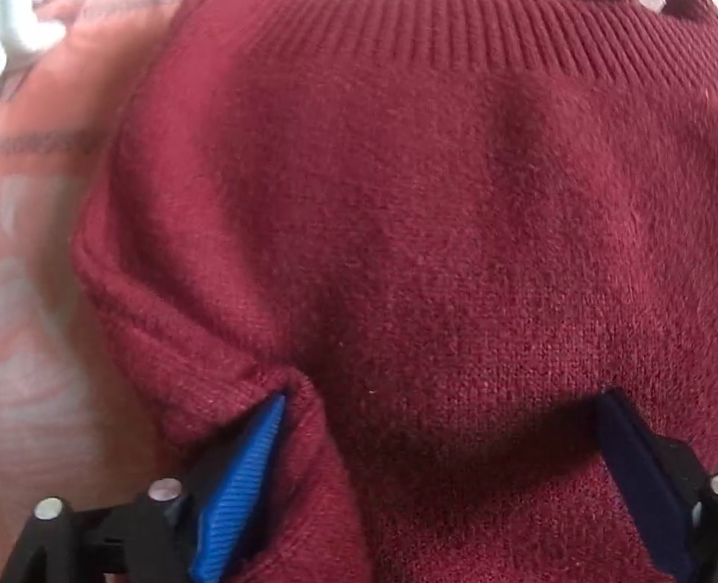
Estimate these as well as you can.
Point (x=638, y=578) or point (x=648, y=158): which one is nearer the camera? Answer in a sentence.
Of point (x=638, y=578) and point (x=648, y=158), the shallower in depth is point (x=638, y=578).
How far does point (x=90, y=288) lie from the point of view of this shot? A rough figure will do. Answer in a sentence.
Along the camera's viewing axis, point (x=90, y=288) is 11 cm out.
If I'm looking through this camera, how far away is point (x=520, y=168)? A rough figure will do. Answer in a sentence.
Point (x=520, y=168) has a depth from the camera of 12 cm.
How far is point (x=706, y=297) from me, looking through this camera? A rough figure will do. Answer in a sentence.
Along the camera's viewing axis, point (x=706, y=297) is 11 cm out.
